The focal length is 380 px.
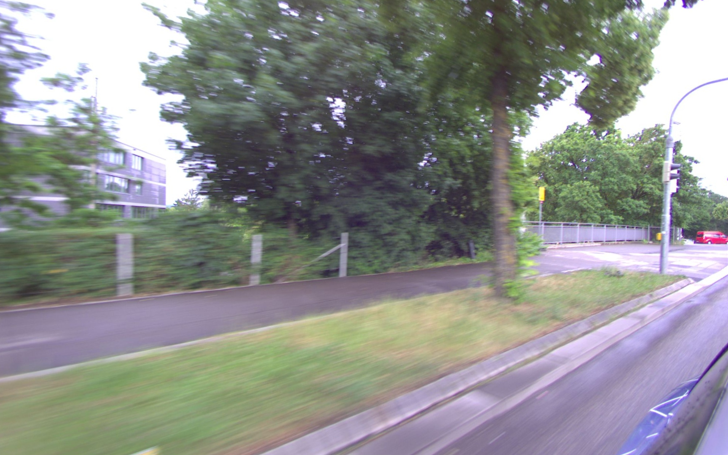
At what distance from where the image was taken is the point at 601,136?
122 ft

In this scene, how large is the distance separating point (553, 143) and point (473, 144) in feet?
88.5

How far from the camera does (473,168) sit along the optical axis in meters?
11.9

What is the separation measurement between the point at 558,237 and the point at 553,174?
16.8 m

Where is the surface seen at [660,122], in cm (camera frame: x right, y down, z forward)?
(2558, -872, 3290)

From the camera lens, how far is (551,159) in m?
37.4

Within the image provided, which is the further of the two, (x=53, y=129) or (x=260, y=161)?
(x=53, y=129)

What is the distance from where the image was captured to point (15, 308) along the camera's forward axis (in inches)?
223

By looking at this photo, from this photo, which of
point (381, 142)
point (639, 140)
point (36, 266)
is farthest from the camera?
point (639, 140)

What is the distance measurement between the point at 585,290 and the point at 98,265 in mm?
9438

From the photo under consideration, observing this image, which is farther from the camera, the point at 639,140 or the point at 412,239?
the point at 639,140

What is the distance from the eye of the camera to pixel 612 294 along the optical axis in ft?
23.2

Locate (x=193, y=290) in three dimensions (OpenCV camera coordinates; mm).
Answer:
(-3344, 1179, 7371)

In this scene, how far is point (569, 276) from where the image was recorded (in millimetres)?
10125

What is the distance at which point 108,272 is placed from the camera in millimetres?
6811

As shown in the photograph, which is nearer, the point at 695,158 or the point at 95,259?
the point at 95,259

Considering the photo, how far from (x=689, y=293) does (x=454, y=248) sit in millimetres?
7054

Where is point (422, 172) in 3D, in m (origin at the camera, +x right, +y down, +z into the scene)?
(1.63, -1.50, 10.68)

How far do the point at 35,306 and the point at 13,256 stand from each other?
43.6 inches

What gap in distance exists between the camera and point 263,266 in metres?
8.61

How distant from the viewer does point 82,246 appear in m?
6.47

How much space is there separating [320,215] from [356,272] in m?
2.11

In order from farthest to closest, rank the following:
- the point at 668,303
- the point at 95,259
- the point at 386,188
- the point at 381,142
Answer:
1. the point at 386,188
2. the point at 381,142
3. the point at 668,303
4. the point at 95,259
